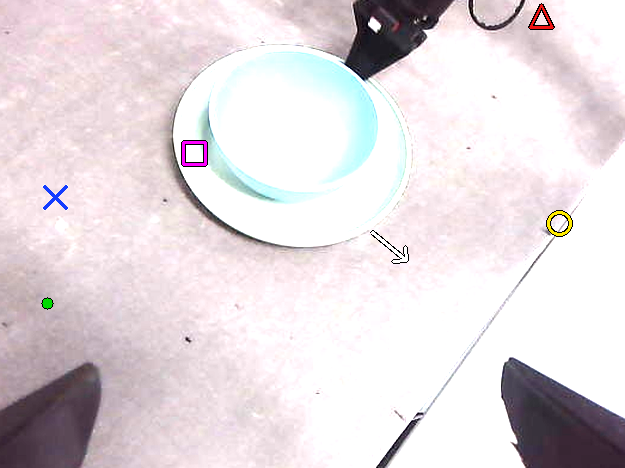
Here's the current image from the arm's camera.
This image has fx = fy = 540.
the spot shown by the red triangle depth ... 0.646 m
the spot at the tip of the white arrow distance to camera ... 0.447 m
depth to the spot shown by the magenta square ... 0.449 m
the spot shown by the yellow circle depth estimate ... 0.490 m
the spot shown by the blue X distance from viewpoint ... 0.427 m
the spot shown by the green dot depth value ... 0.383 m
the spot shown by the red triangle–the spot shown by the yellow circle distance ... 0.294 m
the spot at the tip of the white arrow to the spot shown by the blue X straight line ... 0.286 m
